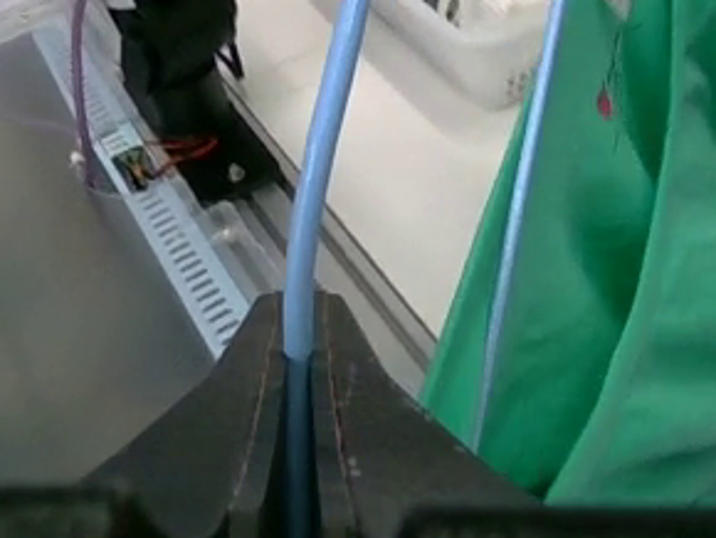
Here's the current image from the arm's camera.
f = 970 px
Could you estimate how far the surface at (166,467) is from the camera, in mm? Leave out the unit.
80
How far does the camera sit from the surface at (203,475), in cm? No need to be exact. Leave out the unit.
8
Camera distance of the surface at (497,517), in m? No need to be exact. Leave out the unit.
0.03
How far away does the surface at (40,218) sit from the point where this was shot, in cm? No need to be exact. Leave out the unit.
77
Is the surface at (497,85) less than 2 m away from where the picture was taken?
yes
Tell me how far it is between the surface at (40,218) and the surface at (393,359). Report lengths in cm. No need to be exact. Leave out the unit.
33
